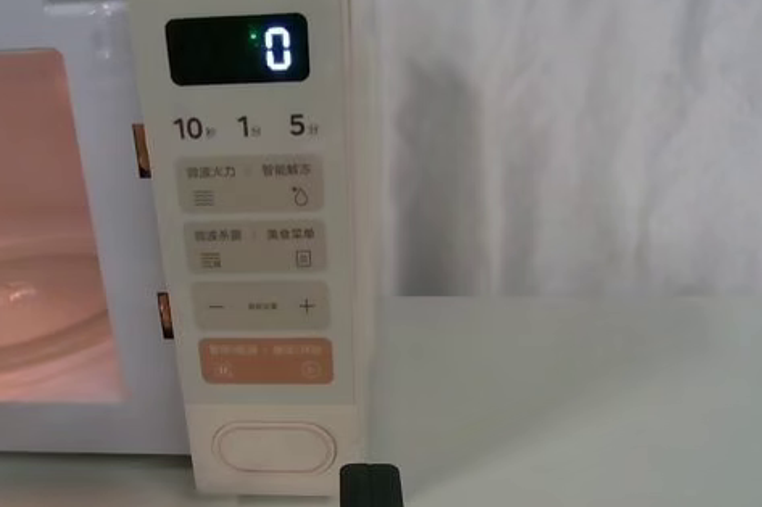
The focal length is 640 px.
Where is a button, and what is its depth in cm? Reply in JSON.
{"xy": [250, 446], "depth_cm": 29.6}
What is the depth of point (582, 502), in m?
0.314
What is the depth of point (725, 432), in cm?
36.2
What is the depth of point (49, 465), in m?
0.352
